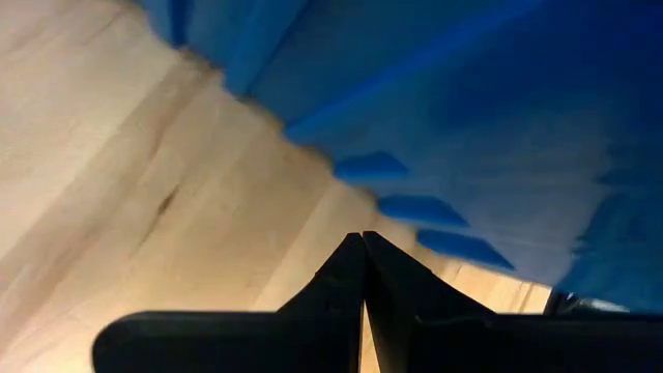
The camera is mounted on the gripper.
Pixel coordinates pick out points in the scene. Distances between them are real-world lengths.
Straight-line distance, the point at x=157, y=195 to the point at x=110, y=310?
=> 0.047 m
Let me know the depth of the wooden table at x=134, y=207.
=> 0.133 m
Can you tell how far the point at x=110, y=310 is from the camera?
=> 0.128 m
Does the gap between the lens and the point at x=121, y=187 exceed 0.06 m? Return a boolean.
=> true
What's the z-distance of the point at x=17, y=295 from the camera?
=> 0.117 m
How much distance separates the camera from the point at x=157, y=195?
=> 0.136 m
